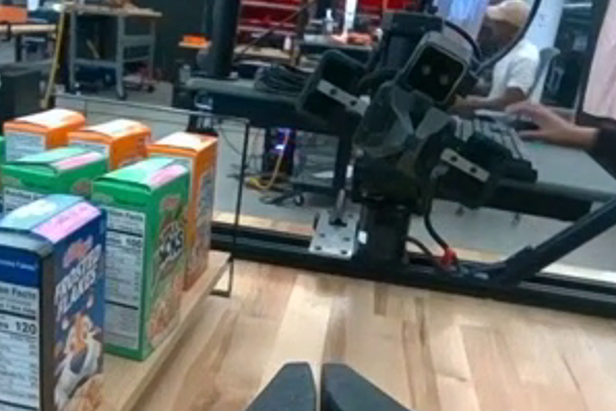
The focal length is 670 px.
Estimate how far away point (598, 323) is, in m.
0.730
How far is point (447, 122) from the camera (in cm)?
57.5
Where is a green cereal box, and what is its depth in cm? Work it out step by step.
Position in the image: (58, 172)
Edge pixels: (2, 185), (106, 166)
Apparent span = sqrt((106 - 2)^2 + (185 - 166)^2) = 106 px
True span ≈ 7.4 cm
Distance = focal length * true span / apparent span = 670 * 7.4 / 106 = 46.8 cm
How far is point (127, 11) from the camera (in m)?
5.232
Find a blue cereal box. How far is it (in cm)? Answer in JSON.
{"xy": [36, 290], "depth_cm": 30.4}
